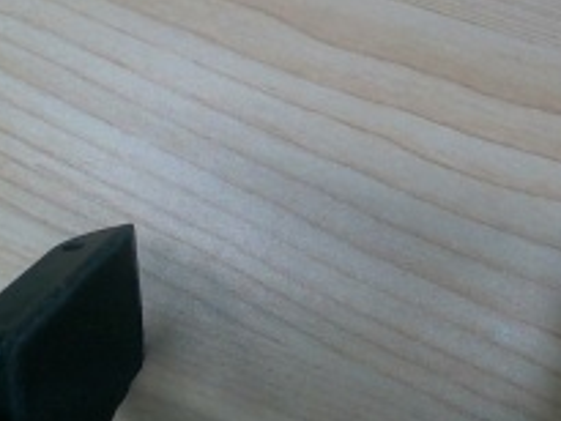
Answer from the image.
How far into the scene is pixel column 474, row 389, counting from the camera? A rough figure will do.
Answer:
4 inches.
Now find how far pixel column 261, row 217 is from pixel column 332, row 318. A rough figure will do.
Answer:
1 inch.
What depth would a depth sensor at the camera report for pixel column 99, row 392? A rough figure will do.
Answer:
3 inches.
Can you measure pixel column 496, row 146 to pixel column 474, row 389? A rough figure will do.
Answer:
2 inches.
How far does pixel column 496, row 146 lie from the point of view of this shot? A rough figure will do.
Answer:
5 inches.
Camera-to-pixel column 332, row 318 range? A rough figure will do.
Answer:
4 inches.
